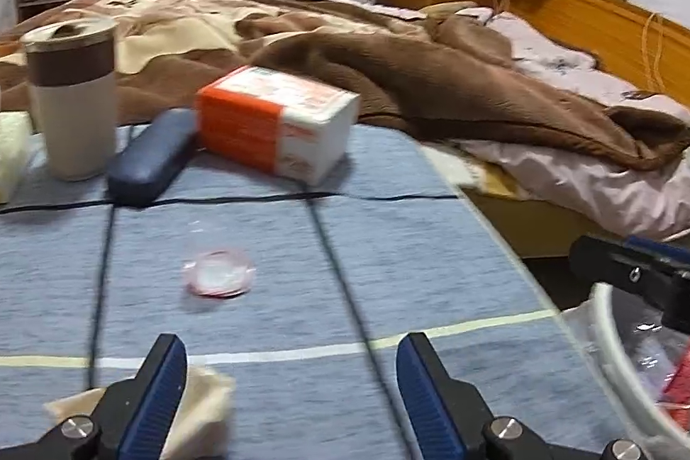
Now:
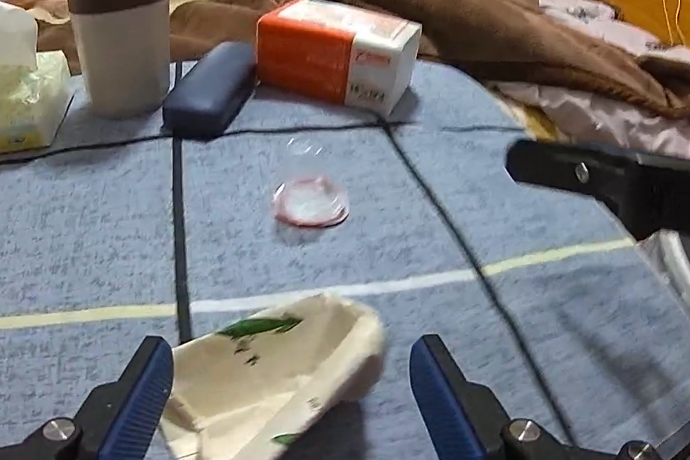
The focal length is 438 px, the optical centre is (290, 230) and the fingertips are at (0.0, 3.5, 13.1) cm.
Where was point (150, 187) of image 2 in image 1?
[84, 251]
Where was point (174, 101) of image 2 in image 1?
[115, 169]
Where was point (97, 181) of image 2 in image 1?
[41, 242]
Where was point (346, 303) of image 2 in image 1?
[207, 374]
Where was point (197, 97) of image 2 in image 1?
[136, 166]
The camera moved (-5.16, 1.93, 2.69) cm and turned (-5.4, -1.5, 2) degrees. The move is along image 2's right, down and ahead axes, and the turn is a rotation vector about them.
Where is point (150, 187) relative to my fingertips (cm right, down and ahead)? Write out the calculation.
In image 1: (84, 251)
Lens distortion: too large to triangulate
Depth ≈ 26.5 cm
Right of the camera ≈ -8.8 cm
Down from the camera ≈ -2.7 cm
From the fingertips = (right, down, depth) - fingertips = (-8.8, -2.7, 26.5) - (0.0, 3.5, 13.1) = (-8.8, -6.2, 13.4) cm
Would the fingertips close on that exact spot? no
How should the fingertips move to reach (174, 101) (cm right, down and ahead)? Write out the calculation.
In image 1: (115, 169)
Lens distortion: too large to triangulate
Depth ≈ 30.7 cm
Right of the camera ≈ -8.6 cm
Down from the camera ≈ -9.6 cm
From the fingertips = (right, down, depth) - fingertips = (-8.6, -9.6, 30.7) - (0.0, 3.5, 13.1) = (-8.6, -13.1, 17.6) cm
Would the fingertips close on that exact spot? no
